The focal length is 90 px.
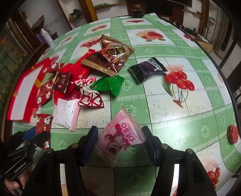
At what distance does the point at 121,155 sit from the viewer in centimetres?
11.5

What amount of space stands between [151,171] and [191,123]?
9.5cm

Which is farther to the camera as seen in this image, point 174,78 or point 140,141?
point 174,78

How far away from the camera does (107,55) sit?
0.159 m

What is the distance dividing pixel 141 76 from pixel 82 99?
10.6cm

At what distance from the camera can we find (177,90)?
138mm

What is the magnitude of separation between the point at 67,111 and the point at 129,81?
0.397 ft

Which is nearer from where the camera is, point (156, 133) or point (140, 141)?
point (140, 141)

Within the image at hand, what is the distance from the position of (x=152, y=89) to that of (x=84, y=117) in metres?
0.126

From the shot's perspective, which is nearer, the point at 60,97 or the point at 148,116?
the point at 148,116

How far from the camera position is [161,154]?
0.214 ft

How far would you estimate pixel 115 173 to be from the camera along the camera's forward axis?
10.5 cm

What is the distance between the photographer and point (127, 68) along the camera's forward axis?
0.586 ft

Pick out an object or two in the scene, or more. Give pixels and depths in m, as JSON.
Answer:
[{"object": "pink packet", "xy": [120, 134], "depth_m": 0.102}]

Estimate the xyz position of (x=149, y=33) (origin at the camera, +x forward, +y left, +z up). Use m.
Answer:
(0.236, -0.105, 0.240)

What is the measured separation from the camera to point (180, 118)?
0.119 m

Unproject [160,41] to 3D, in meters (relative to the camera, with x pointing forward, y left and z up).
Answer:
(0.209, -0.124, 0.187)

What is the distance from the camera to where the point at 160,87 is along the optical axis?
147mm
